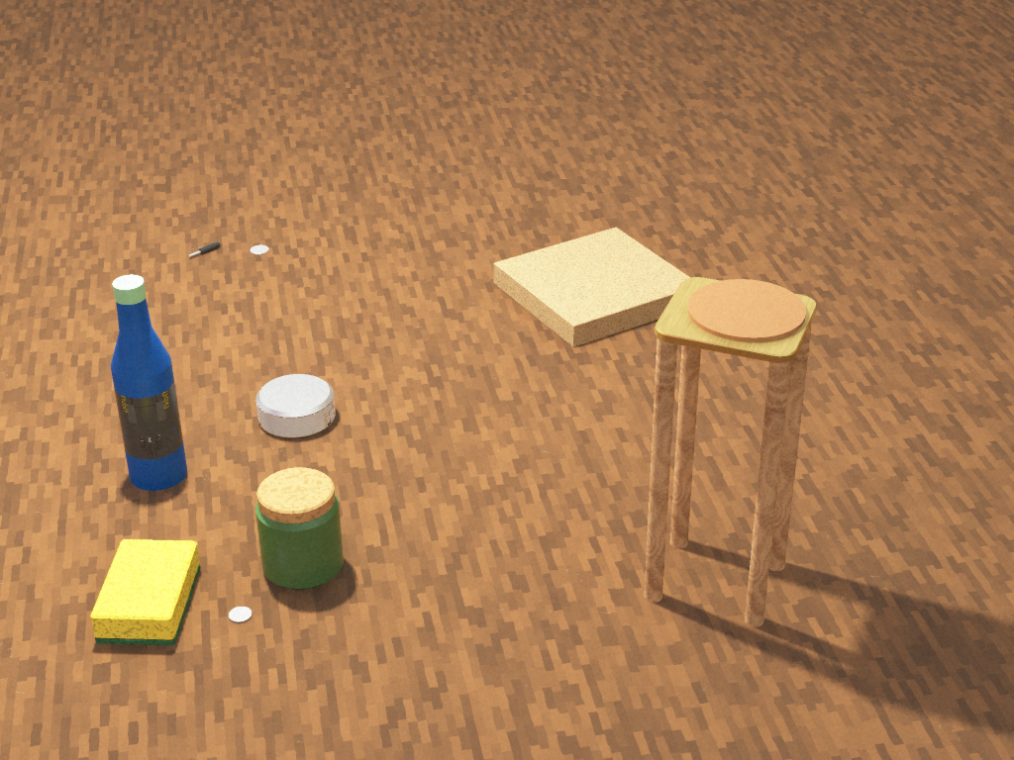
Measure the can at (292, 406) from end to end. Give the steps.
Physical size ≈ 8.3 cm
Edges: (256, 406), (334, 406)
Size in the image = 334 − 256 = 78 px
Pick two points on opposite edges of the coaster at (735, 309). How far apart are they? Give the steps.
Physical size ≈ 10.0 cm
Edges: (687, 306), (805, 314)
Size in the image = √((805 − 687)² + (314 − 306)²) = 118 px
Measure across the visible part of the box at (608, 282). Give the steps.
Physical size ≈ 19.7 cm
Edges: (524, 307), (670, 264)
Size in the image = √((670 − 524)² + (307 − 264)²) = 152 px
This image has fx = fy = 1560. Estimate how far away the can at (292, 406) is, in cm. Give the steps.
Distance from the camera = focal length × physical size / size in the image = 1560 × 8.3 / 78 = 166.0 cm
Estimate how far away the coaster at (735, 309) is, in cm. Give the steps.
Distance from the camera = focal length × physical size / size in the image = 1560 × 10.0 / 118 = 132.2 cm
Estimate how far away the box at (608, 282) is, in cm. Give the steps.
Distance from the camera = focal length × physical size / size in the image = 1560 × 19.7 / 152 = 202.2 cm
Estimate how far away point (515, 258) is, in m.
1.983
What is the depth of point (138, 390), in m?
1.557
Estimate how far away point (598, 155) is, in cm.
231.7
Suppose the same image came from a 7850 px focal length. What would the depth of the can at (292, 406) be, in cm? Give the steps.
Distance from the camera = focal length × physical size / size in the image = 7850 × 8.3 / 78 = 835.3 cm
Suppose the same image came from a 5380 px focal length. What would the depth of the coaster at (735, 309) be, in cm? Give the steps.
Distance from the camera = focal length × physical size / size in the image = 5380 × 10.0 / 118 = 455.9 cm
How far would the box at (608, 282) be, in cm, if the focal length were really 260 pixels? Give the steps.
Distance from the camera = focal length × physical size / size in the image = 260 × 19.7 / 152 = 33.7 cm
